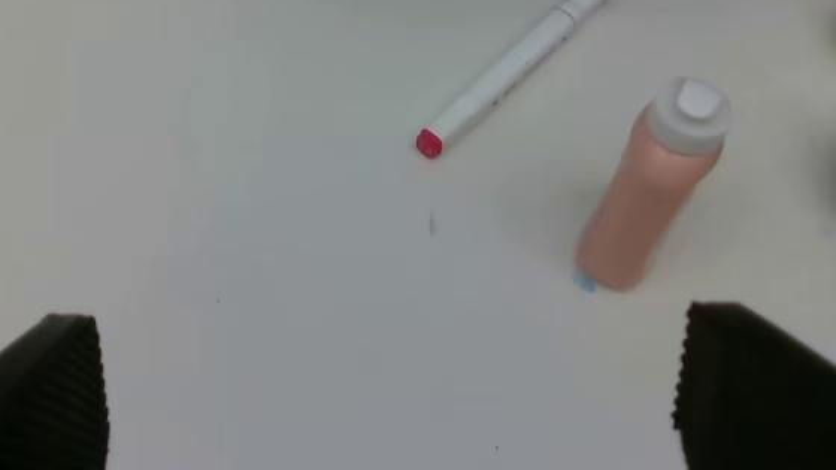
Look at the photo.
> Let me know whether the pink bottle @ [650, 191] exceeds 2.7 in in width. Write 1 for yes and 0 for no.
0
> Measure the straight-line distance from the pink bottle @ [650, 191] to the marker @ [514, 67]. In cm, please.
12.6 cm.
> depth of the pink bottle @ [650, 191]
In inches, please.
14.0 in.
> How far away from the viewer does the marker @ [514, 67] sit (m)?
0.463 m.
